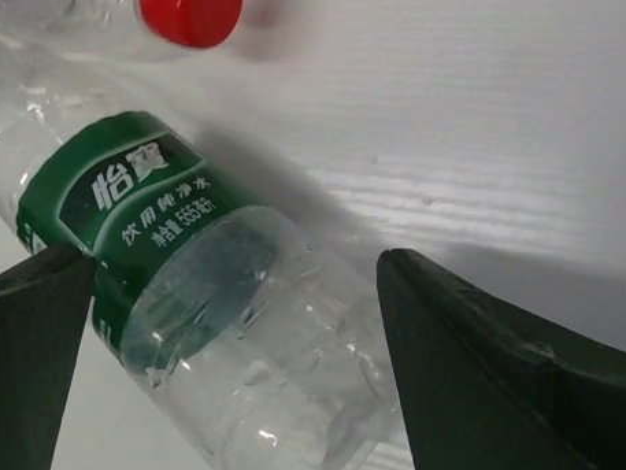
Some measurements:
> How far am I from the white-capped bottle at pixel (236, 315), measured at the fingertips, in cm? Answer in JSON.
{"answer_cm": 1.6}
